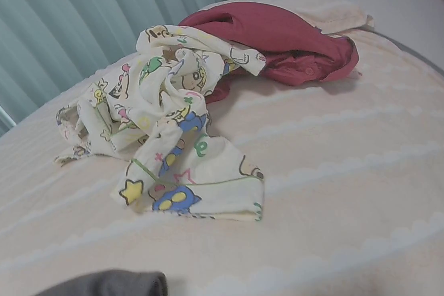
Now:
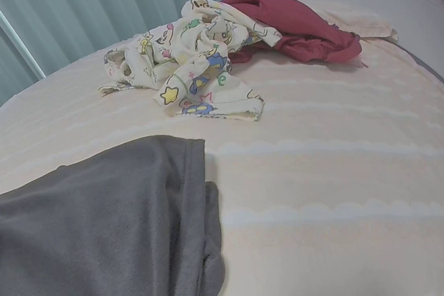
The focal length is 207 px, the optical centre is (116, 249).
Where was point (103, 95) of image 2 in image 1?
[61, 165]
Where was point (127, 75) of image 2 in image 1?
[83, 139]
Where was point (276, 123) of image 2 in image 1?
[286, 221]
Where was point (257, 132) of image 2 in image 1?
[260, 246]
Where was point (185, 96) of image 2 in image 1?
[154, 182]
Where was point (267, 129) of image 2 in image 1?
[274, 238]
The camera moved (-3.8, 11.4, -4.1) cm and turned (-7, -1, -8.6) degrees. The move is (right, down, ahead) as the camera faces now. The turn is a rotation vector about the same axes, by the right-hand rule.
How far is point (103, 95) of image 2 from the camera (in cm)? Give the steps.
In image 1: (61, 165)
Lens distortion: too large to triangulate
Estimated depth: about 36.7 cm
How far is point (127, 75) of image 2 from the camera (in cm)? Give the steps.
In image 1: (83, 139)
Lens distortion: too large to triangulate
Estimated depth: about 32.1 cm
